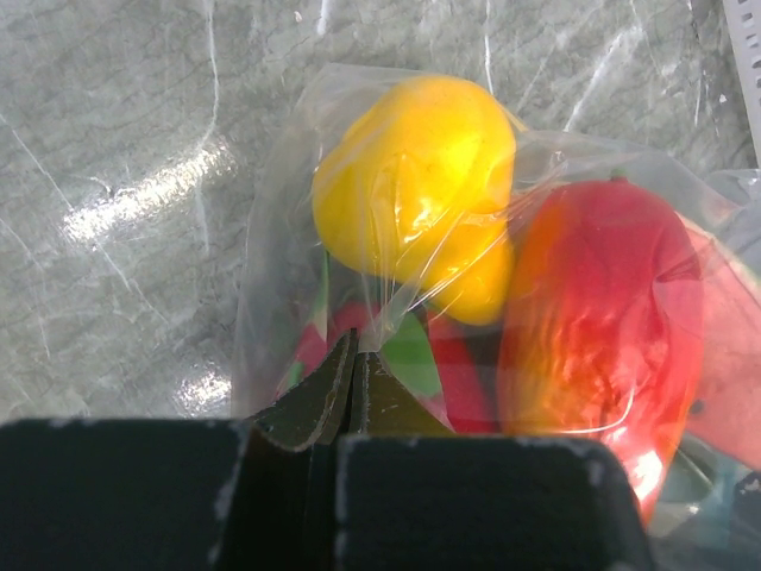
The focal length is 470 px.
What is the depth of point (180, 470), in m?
0.032
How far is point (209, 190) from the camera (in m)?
0.193
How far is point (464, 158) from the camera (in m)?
0.142
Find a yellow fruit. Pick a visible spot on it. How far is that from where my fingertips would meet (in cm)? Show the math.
Where the fingertips would meet: at (360, 344), depth ≈ 14.9 cm
Yellow fruit: at (410, 193), depth ≈ 13.7 cm
Ahead = object depth − fingertip depth = 13.7 − 14.9 = -1.2 cm
Right of the fingertips ≈ 1.5 cm
Down from the fingertips ≈ -4.6 cm
Straight-line distance = √(ahead² + right² + down²) = √((-1.2)² + 1.5² + (-4.6)²) = 5.0 cm
